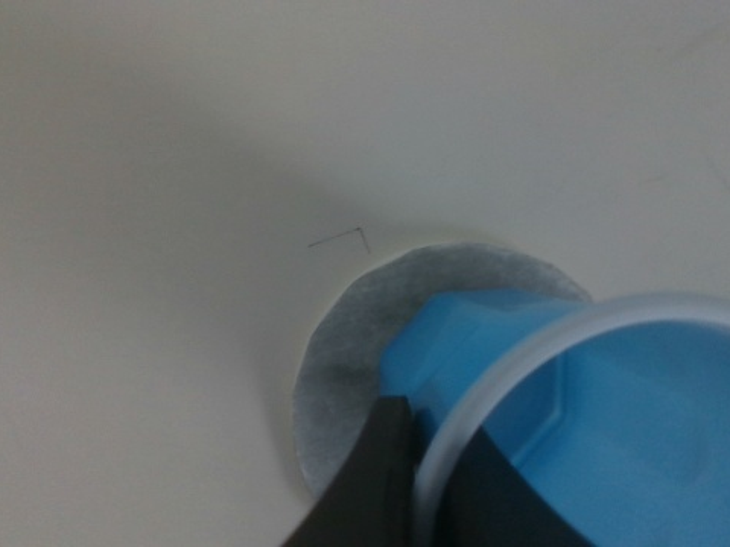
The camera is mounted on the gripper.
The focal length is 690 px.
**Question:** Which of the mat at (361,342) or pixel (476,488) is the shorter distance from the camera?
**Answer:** Pixel (476,488)

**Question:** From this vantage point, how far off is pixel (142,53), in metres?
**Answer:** ~0.185 m

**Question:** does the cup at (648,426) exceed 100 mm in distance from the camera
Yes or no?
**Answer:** Yes

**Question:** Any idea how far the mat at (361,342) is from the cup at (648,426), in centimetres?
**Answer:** ~7.6 cm

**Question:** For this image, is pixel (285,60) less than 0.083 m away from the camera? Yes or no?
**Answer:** No

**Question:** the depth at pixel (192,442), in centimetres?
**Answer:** ~18.5 cm

